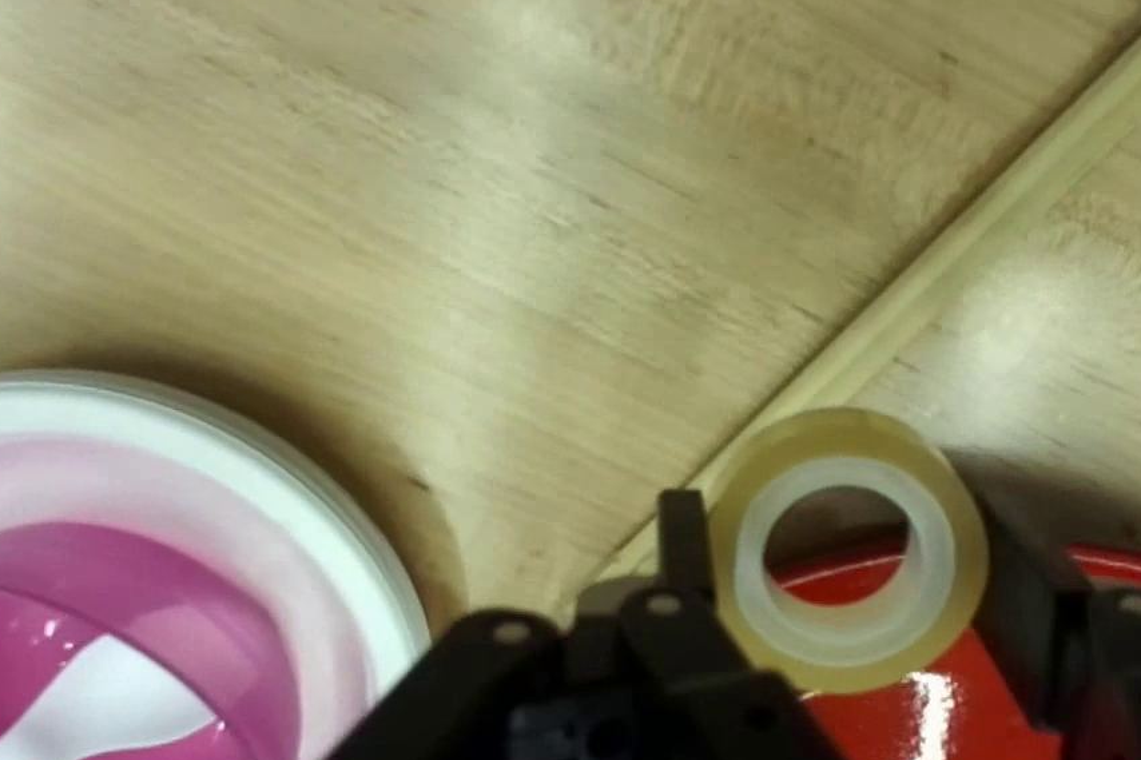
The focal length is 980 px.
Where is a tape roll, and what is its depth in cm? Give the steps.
Pixel: (857, 645)
Endpoints: (834, 409), (866, 690)
Apparent span = √((866 − 834)² + (690 − 409)²) = 283 px
Actual span ≈ 4.8 cm
Depth = focal length × actual span ÷ apparent span = 980 × 4.8 ÷ 283 = 16.6 cm
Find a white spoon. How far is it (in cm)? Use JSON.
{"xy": [114, 705], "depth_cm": 23.7}
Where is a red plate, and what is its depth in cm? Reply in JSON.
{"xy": [934, 729], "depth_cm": 25.9}
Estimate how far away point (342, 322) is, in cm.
22.8
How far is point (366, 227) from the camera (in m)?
0.218
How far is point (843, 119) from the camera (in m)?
0.205
